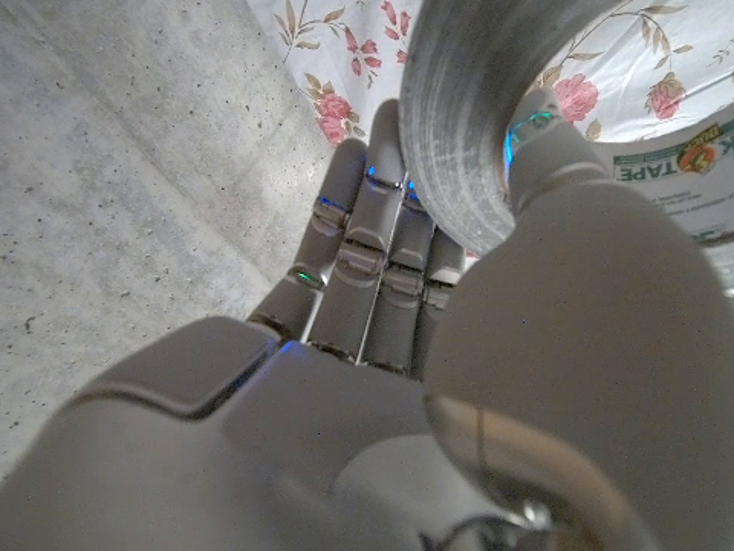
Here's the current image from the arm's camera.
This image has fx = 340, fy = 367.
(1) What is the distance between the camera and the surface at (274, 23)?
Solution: Around 495 mm
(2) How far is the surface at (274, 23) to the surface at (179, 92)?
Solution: Around 161 mm
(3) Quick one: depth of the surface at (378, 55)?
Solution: Around 471 mm
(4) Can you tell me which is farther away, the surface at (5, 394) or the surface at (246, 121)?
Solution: The surface at (246, 121)
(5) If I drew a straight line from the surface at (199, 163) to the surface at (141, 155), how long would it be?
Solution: Around 82 mm
